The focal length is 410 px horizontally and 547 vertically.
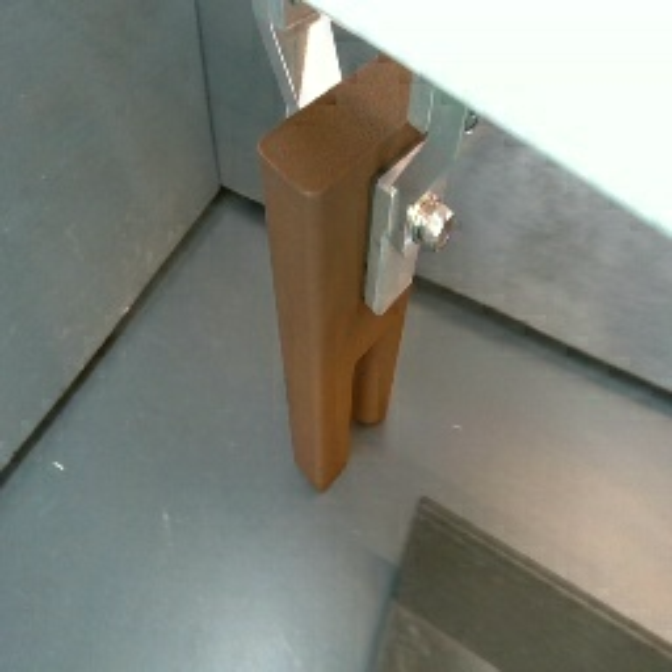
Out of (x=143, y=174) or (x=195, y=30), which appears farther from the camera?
(x=195, y=30)

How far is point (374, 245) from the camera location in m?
0.150

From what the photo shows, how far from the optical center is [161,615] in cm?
19.7

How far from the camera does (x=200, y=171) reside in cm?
31.6

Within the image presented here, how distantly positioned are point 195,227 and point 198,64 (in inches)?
3.77

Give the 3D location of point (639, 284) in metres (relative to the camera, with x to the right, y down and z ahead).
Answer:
(0.181, -0.024, 0.237)

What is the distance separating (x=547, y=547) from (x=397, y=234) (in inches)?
6.06

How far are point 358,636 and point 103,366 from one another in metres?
0.196

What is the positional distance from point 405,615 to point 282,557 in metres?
0.063

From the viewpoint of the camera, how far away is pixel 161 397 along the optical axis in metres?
0.251

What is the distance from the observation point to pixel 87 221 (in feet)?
0.850

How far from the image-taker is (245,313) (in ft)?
0.917

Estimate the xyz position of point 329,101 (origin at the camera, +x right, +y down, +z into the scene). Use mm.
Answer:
(0, -61, 139)

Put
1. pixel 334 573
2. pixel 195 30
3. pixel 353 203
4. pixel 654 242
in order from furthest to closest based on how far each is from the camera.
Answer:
pixel 195 30 → pixel 654 242 → pixel 334 573 → pixel 353 203

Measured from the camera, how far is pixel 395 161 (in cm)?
14.1

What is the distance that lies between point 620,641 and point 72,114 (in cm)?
35.1

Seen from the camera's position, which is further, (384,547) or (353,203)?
(384,547)

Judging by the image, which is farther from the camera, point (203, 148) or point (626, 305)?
point (203, 148)

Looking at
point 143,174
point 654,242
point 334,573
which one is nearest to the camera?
point 334,573

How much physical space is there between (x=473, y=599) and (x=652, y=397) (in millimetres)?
159

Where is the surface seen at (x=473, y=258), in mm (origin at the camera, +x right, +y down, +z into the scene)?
(94, -39, 265)

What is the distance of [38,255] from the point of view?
24.0cm

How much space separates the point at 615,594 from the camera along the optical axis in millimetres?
199
